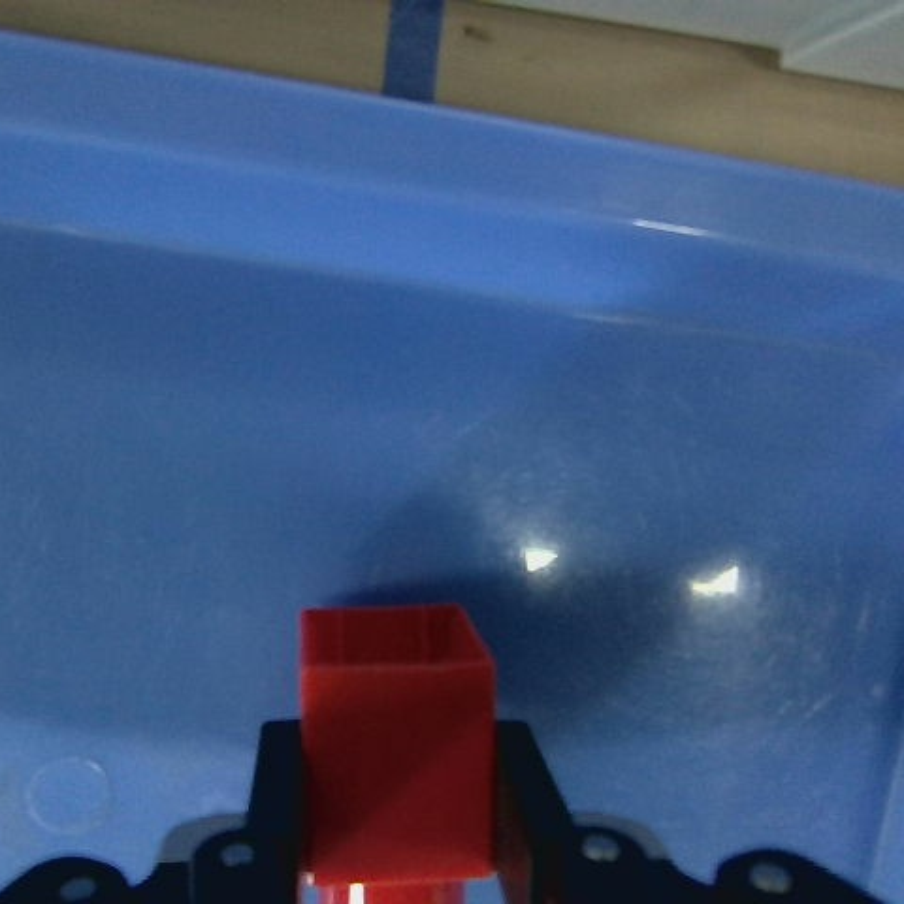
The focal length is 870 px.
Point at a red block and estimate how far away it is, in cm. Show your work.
Pixel: (396, 678)
Endpoints: (304, 744), (492, 744)
Apparent size = 492 - 304 = 188 px
Physical size: about 3.1 cm
Depth = focal length * physical size / apparent size = 870 * 3.1 / 188 = 14.3 cm
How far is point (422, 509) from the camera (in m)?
0.173
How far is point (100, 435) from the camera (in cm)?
16.6
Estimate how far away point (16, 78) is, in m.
0.125
